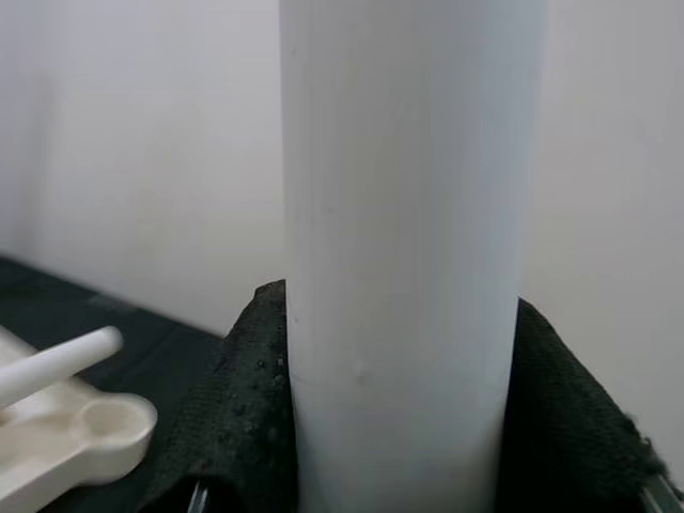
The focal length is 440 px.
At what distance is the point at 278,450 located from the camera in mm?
60

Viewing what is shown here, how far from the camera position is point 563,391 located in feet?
0.20

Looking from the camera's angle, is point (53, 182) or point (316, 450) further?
point (53, 182)

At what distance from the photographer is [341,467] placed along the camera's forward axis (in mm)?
62

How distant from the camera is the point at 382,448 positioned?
0.195ft

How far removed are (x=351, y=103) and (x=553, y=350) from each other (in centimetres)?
4.7

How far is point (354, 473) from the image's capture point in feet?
0.20

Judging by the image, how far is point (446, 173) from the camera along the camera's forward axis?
5.4 cm

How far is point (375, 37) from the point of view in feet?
0.17

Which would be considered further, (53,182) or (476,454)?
(53,182)

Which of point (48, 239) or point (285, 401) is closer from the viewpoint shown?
point (285, 401)

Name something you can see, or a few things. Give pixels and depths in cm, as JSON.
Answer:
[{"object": "leg", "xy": [406, 268], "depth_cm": 5.5}]

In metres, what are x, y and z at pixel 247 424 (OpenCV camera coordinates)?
(-0.012, 0.021, 0.056)

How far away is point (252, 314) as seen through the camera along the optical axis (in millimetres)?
76

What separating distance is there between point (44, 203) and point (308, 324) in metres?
0.98

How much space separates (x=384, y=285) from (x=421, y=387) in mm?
14

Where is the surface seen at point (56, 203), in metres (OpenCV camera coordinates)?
(-0.556, -0.103, 0.839)
